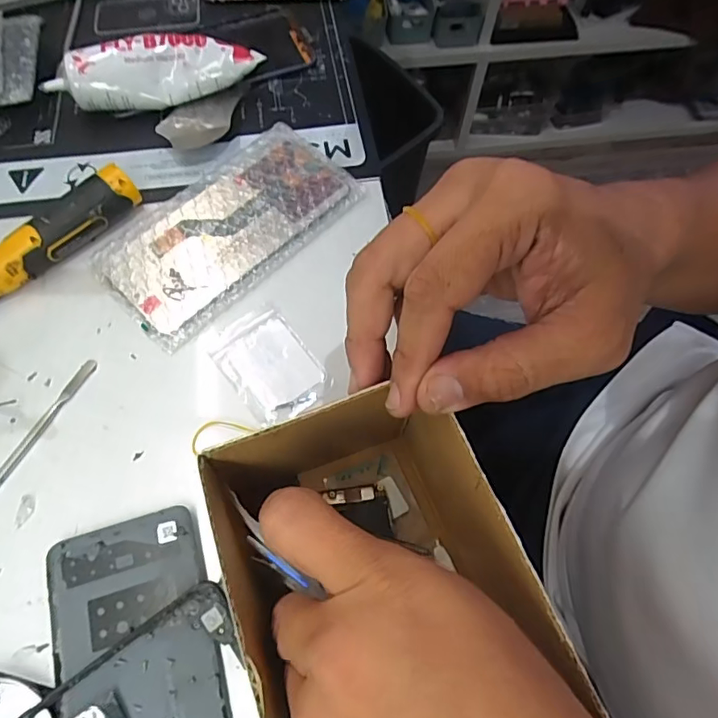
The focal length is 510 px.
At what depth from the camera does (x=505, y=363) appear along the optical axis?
7.20 inches

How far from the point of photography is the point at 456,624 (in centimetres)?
14.6

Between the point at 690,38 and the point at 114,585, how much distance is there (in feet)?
5.732

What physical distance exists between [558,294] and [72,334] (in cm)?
28.1

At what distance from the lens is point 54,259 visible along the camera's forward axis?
1.065ft

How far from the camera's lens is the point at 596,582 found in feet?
1.163

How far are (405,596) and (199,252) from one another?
0.849 feet

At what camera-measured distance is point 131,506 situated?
0.271 meters

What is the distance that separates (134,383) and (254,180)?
0.161 m

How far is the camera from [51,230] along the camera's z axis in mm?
317

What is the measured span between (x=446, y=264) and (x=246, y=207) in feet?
0.695

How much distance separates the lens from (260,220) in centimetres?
34.2

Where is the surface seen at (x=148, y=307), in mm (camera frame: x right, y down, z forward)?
(-132, -33, 316)

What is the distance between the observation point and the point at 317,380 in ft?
1.003

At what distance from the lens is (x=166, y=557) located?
259 millimetres

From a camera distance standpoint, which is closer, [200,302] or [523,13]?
[200,302]

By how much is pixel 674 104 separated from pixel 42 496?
1.828m

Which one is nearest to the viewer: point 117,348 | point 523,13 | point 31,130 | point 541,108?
point 117,348

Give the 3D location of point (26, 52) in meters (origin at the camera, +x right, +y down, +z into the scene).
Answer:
(-0.253, -0.233, 0.375)

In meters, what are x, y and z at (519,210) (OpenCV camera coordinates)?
(0.054, -0.050, 0.175)

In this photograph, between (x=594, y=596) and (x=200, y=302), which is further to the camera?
(x=594, y=596)

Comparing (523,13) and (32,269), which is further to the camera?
(523,13)

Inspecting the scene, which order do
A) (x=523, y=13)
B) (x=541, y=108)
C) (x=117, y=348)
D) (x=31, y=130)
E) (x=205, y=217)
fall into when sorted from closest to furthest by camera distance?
(x=117, y=348) → (x=205, y=217) → (x=31, y=130) → (x=523, y=13) → (x=541, y=108)
